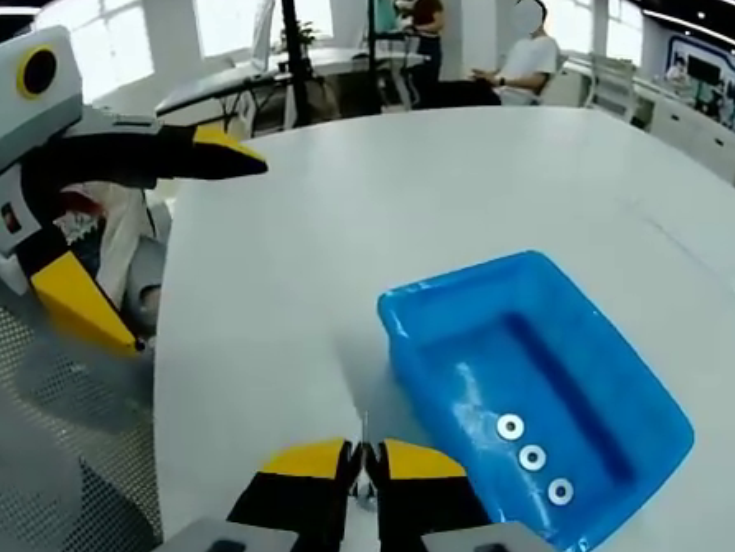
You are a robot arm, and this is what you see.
Prompt: As seen in the photo, which lies farther from the camera: the point at (280, 140) or the container @ (536, 396)?
Response: The point at (280, 140)

Prompt: Looking at this photo, what's the depth of the point at (196, 0)? (in cm) Roughly is fine.
Response: 260 centimetres

Prompt: Can you tell me whether the point at (454, 313) or the point at (287, 323) is closer to the camera?
Response: The point at (454, 313)

Prompt: The point at (358, 215) — depth? (in cm) Roughly is fine.
Response: 36 centimetres

Prompt: Report the depth value at the point at (534, 48). (in cm) Roughly is fine.
Response: 147 centimetres

